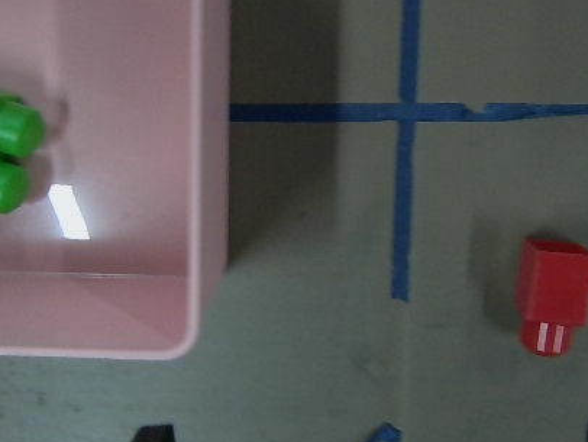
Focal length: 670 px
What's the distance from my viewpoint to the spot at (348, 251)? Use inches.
Maybe 14.6 inches.

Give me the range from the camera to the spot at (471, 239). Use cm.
That's 36.2 centimeters.

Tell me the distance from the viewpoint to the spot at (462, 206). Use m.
It's about 0.359 meters away.

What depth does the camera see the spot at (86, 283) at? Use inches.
It's roughly 14.8 inches from the lens.

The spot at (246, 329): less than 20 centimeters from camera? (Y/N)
N

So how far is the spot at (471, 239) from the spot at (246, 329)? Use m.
I'd say 0.135 meters.

